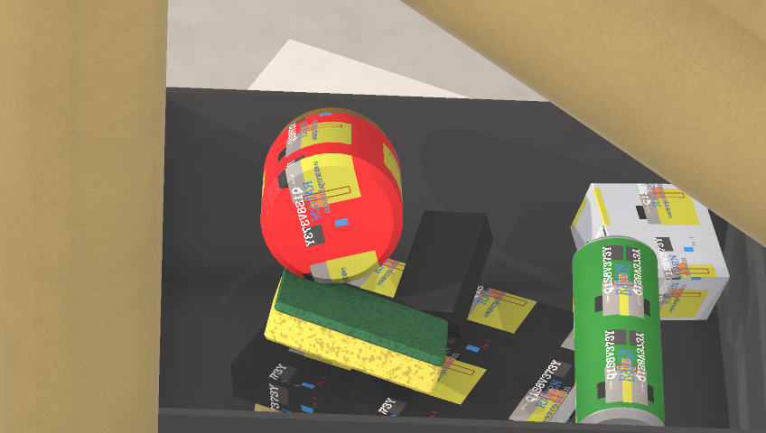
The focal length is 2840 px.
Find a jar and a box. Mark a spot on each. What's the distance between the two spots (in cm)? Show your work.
Jar: pixel (331, 197), depth ~ 175.0 cm
Box: pixel (445, 266), depth ~ 181.8 cm
Difference across the image ~ 8.4 cm
Depth difference = 181.8 - 175.0 = 6.8 cm
Total distance = sqrt(difference across the image**2 + depth difference**2) = sqrt(8.4**2 + 6.8**2) = 10.8 cm
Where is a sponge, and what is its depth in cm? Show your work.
Location: (359, 331)
Opposite edges: (273, 300), (444, 359)
Size in pixels = sqrt((444 - 273)**2 + (359 - 300)**2) = 181 px
True size ~ 11.1 cm
Distance = focal length * true size / size in pixels = 2840 * 11.1 / 181 = 174.2 cm
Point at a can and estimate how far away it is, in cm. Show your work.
Location: (617, 333)
Opposite edges: (573, 332), (659, 330)
Size in pixels = sqrt((659 - 573)**2 + (332 - 330)**2) = 86 px
True size ~ 5.2 cm
Distance = focal length * true size / size in pixels = 2840 * 5.2 / 86 = 171.7 cm
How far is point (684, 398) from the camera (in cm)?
190.8
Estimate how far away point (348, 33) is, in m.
3.444
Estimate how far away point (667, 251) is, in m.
1.815
